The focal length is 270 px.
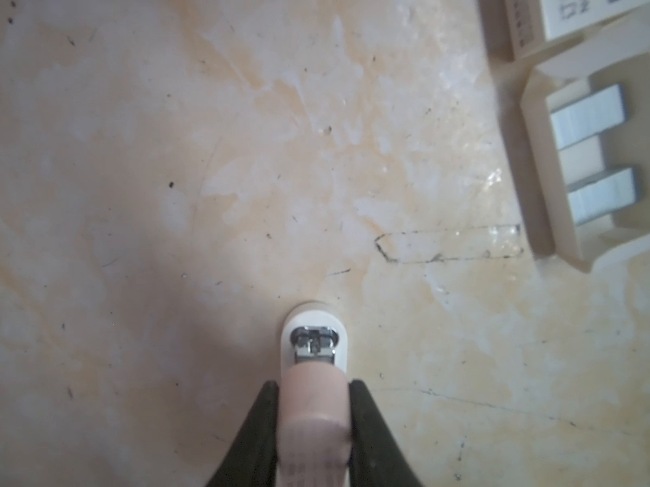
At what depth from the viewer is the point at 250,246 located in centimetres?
11.3

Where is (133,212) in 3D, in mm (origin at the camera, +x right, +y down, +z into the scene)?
(-79, -12, 110)

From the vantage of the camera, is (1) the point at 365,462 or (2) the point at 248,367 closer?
(1) the point at 365,462

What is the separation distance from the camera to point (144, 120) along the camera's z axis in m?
0.10

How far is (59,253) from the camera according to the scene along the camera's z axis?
0.11 metres

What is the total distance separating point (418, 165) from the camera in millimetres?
105

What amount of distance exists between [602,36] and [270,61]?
0.10 m

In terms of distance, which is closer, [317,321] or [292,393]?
[292,393]

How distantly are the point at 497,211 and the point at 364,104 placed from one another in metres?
0.06

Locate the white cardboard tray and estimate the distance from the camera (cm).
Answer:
(584, 158), 10.3 cm

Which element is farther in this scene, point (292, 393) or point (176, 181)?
point (176, 181)

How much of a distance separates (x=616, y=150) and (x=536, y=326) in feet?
0.22

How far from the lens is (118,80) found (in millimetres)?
99

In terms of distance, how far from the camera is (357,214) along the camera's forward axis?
110 mm

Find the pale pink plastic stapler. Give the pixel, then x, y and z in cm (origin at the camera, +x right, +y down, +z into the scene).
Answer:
[315, 421], at (-0.3, 4.4, 7.3)

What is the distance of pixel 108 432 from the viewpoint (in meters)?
0.14

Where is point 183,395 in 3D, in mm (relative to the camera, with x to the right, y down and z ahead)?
(-68, 68, 130)

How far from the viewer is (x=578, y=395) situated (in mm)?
127

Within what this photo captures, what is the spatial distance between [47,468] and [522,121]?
26.9 centimetres
